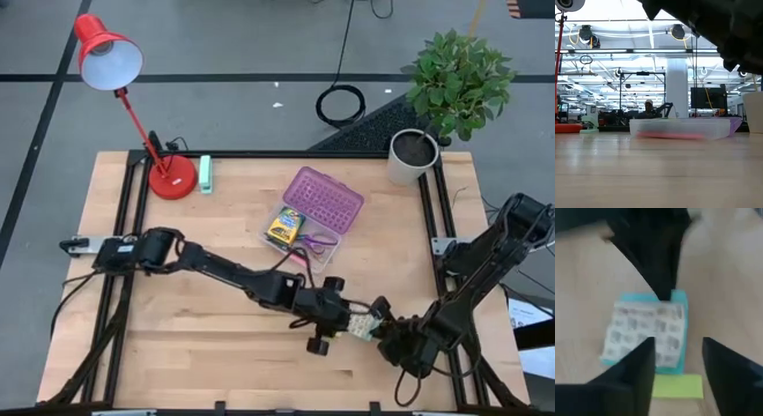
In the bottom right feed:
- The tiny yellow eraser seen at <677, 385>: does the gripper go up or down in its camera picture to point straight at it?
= down
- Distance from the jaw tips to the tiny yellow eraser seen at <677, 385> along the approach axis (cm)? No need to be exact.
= 4
